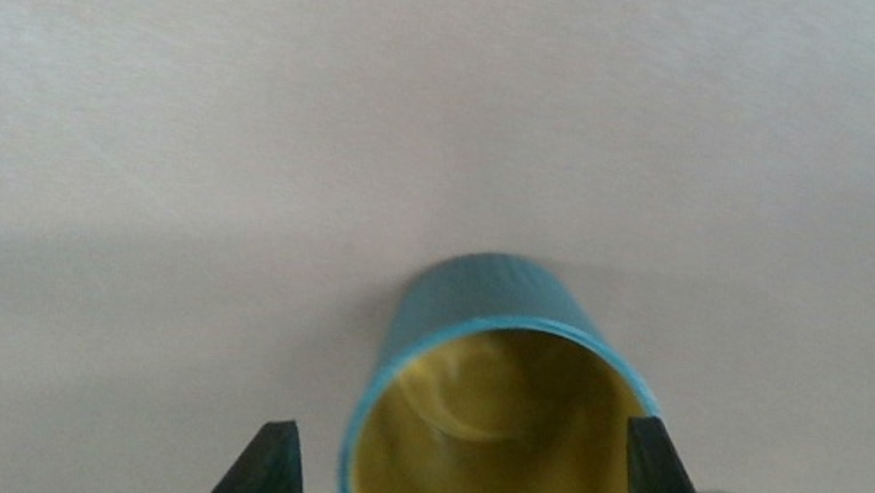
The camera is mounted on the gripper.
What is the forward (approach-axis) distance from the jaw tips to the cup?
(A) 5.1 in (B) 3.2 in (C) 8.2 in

B

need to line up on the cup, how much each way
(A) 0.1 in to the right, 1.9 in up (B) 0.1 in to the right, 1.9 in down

B

